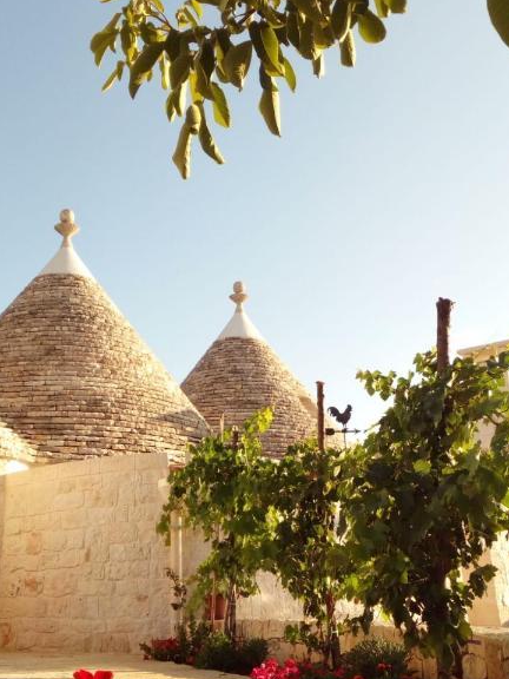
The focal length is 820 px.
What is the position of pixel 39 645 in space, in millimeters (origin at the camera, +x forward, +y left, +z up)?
(10240, 2793, -3974)

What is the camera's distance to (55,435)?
45.4 feet

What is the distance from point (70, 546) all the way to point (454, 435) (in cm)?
685

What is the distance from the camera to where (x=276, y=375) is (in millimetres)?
21114

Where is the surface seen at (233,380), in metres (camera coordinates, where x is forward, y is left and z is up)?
(20.57, 0.52, -1.03)

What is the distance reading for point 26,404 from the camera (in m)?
14.4

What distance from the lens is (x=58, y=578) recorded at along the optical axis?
10407mm

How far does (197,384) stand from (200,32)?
1899 cm

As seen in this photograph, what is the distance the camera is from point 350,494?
546 centimetres

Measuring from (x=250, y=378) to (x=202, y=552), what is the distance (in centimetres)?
1077

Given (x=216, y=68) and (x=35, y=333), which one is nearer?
(x=216, y=68)

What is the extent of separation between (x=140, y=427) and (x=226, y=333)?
8.07 meters

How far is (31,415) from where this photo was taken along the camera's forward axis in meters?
14.2

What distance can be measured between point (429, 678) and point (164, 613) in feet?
14.6

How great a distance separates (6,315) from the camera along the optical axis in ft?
56.7

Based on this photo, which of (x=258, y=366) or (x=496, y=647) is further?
(x=258, y=366)

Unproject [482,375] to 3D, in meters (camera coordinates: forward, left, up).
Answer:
(5.01, -1.37, -0.22)

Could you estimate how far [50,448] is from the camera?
13420 millimetres

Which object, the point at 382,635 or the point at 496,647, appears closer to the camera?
the point at 496,647

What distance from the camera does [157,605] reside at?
9.56m

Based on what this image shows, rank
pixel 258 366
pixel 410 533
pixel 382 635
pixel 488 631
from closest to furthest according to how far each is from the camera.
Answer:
pixel 410 533, pixel 488 631, pixel 382 635, pixel 258 366

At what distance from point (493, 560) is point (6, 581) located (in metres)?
6.49

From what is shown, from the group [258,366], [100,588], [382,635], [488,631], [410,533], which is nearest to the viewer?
[410,533]
